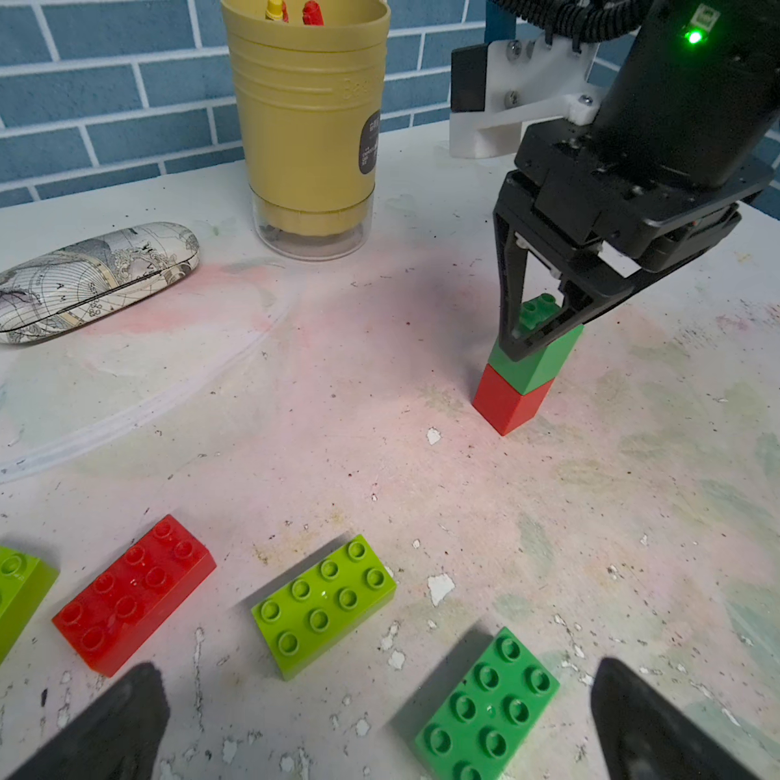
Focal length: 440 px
If the long green brick at (484, 709) and the loose bricks at (133, 594) traded places, would the loose bricks at (133, 594) end up to the right or left of the long green brick at (484, 709)? Answer in JSON.
Answer: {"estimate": "right"}
If you traced a finger across the picture starting from its right side, would it hit the long green brick at (484, 709) after the loose bricks at (133, 594)? Answer in JSON.
Answer: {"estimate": "no"}
